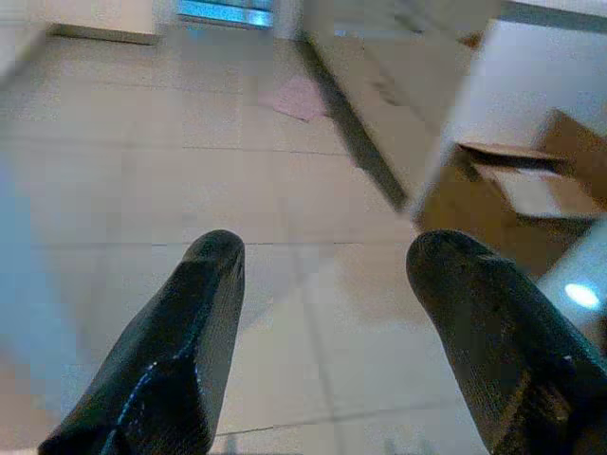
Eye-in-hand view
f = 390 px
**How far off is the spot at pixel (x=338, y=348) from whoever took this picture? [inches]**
37.2

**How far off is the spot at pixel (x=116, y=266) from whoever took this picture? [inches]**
39.3

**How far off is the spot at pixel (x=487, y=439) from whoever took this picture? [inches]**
2.9

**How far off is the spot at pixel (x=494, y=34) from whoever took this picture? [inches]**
37.5

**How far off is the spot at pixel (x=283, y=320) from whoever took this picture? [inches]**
38.2

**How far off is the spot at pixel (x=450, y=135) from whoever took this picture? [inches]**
44.8

